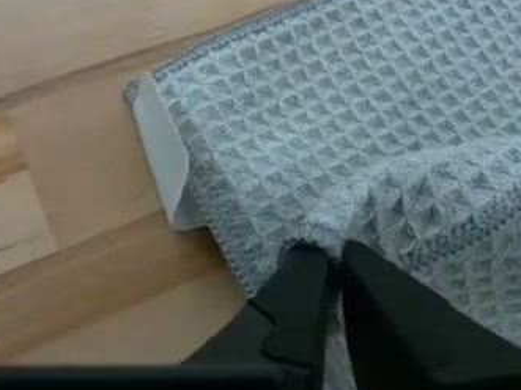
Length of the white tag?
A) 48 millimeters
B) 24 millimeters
A
